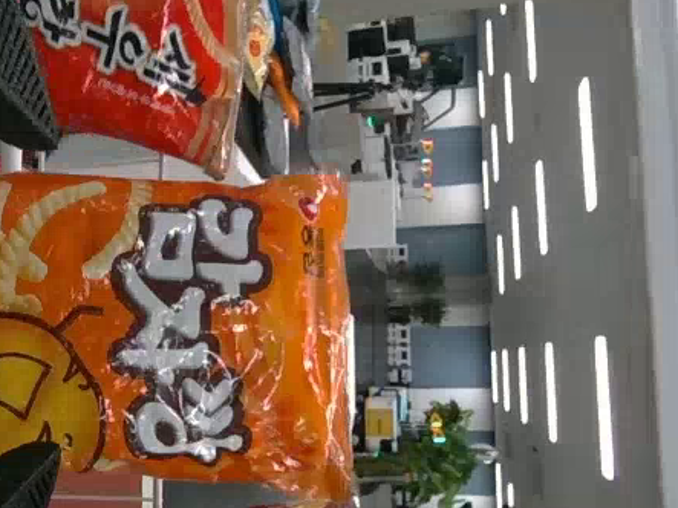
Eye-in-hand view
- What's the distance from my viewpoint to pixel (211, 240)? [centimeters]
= 27.3
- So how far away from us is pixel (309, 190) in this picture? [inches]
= 12.1
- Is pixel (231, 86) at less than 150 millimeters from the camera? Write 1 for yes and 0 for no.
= 0
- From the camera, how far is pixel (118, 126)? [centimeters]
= 29.8
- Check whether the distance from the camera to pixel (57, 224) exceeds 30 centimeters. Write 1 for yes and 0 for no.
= 0
